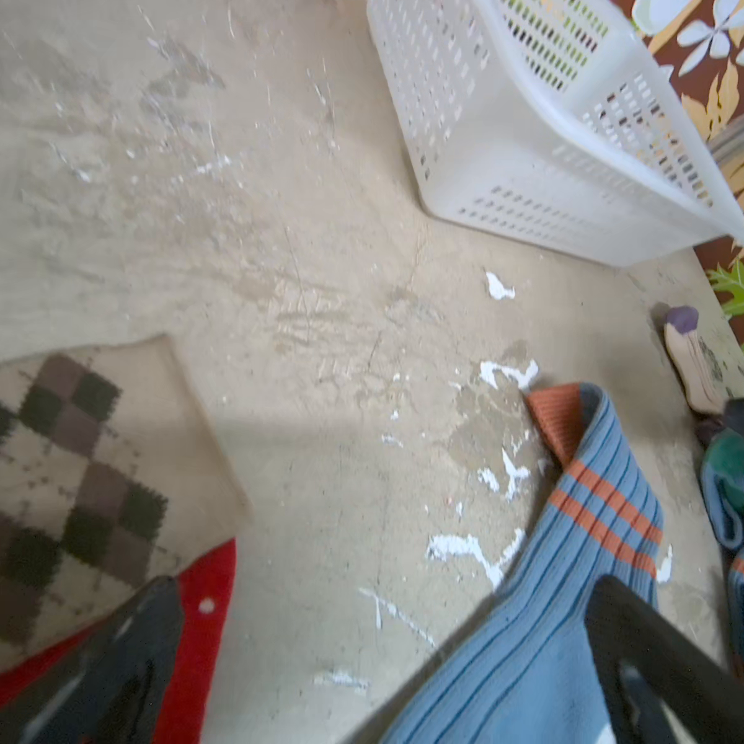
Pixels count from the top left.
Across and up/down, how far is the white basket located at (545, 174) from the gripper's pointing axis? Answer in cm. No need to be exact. Right 9 cm, up 7 cm.
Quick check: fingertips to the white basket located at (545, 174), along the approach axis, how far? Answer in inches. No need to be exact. ~8 in.
